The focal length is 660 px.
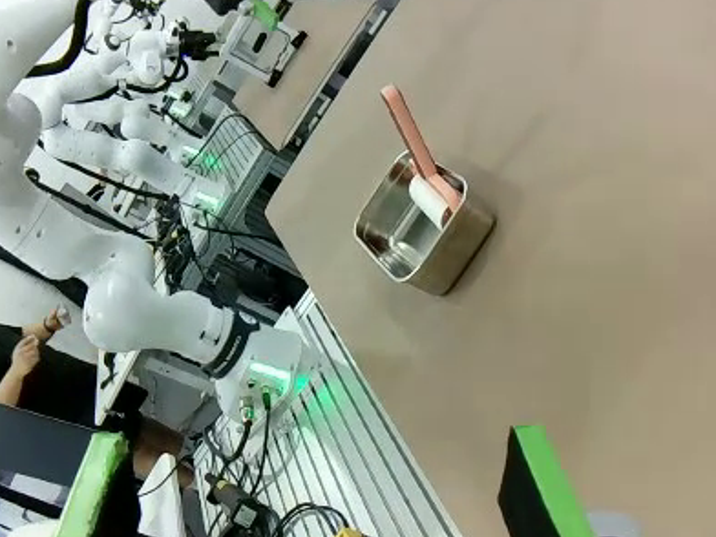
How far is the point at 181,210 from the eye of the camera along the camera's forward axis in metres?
2.268

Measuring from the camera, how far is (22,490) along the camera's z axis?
1.121 meters

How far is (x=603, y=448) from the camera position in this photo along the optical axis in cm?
45.3

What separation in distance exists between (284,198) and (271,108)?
1.294 m

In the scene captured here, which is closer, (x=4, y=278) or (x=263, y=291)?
(x=263, y=291)

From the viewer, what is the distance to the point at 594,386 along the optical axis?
486 millimetres

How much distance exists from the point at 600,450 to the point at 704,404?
8.8 centimetres

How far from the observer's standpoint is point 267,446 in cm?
115.5

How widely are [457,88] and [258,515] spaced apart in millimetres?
745

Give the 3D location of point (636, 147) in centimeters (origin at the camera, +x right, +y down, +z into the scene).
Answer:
(25.2, -11.0, 55.8)

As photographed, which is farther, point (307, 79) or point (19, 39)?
point (307, 79)

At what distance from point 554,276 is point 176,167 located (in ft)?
6.120

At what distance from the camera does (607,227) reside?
55.0cm

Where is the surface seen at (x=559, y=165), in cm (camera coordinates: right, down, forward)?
(20.2, -10.3, 63.9)

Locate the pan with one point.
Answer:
(424, 223)

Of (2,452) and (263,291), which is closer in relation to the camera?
(2,452)

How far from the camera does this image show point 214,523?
1148 millimetres

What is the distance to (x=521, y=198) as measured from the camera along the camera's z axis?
2.181 feet
